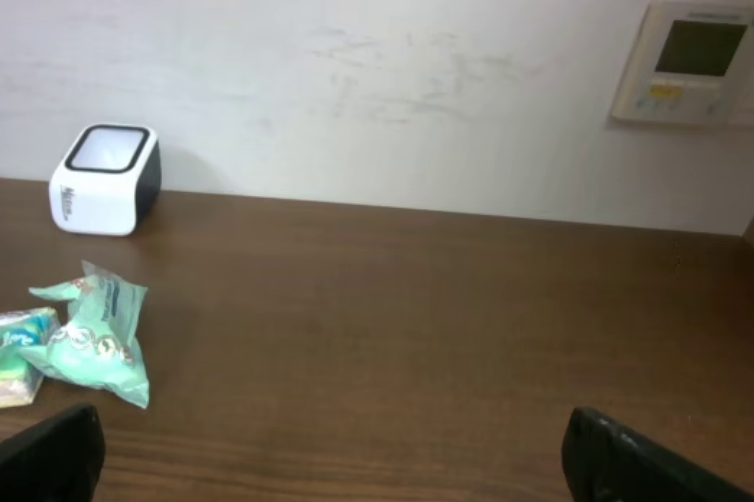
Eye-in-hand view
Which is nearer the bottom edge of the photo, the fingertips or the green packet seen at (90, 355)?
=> The fingertips.
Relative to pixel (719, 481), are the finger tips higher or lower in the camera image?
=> Higher.
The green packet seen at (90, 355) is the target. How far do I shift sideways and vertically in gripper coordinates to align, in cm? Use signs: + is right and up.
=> [-15.5, -10.9]
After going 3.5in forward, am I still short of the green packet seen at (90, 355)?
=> Yes.
